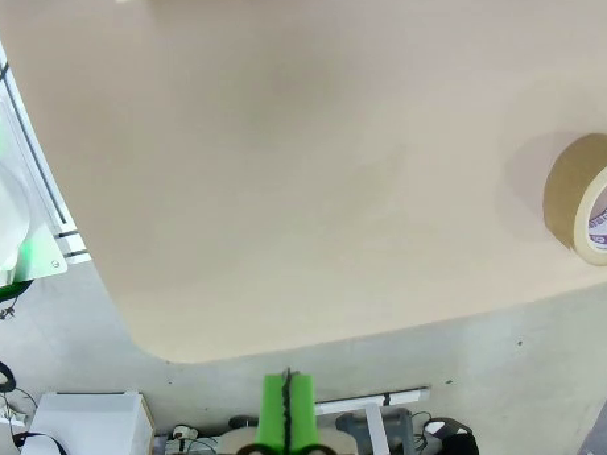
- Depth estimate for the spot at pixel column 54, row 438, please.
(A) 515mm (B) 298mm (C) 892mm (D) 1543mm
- D
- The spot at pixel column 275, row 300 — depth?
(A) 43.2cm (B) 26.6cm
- A
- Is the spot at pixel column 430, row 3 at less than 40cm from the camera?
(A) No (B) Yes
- B
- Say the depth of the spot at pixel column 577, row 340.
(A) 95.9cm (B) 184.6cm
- B
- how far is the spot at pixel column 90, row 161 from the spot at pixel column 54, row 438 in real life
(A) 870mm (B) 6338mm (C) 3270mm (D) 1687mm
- D
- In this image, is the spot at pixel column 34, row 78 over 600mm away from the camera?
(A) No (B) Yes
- A
